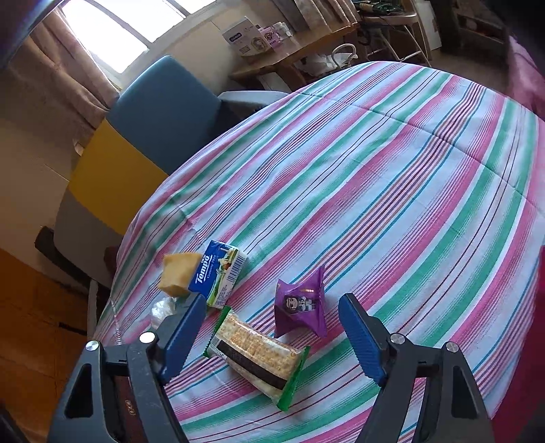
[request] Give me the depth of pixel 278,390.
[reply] About 13.8 centimeters.
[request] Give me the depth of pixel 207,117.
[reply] About 71.8 centimeters.
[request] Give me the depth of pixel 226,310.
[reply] About 21.3 centimeters.
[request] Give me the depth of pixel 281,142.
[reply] About 31.4 centimeters.
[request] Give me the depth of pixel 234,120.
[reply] About 76.2 centimeters.
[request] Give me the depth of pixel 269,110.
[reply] About 37.4 centimeters.
